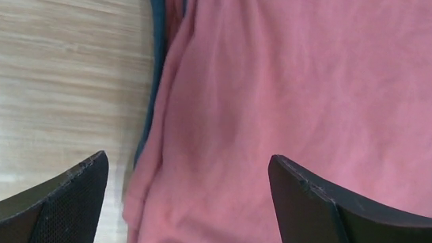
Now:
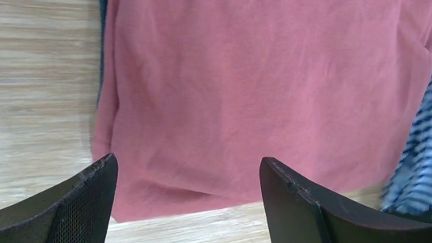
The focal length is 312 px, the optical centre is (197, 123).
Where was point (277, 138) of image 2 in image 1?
hidden
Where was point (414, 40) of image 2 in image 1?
out of view
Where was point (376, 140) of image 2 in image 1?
hidden
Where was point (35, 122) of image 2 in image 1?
hidden
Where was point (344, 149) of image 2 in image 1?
hidden
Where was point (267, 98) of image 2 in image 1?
hidden
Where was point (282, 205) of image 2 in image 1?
on the gripper
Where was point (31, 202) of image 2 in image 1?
on the gripper
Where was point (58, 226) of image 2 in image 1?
on the gripper
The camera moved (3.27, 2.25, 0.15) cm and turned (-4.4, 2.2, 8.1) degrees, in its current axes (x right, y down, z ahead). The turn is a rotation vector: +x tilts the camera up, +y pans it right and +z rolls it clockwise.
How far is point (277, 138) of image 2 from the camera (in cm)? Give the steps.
Match in image 1: hidden, so can't triangulate
Depth ≈ 23.1 cm
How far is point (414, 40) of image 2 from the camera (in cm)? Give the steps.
Match in image 1: out of view, so can't triangulate
Depth ≈ 26.6 cm
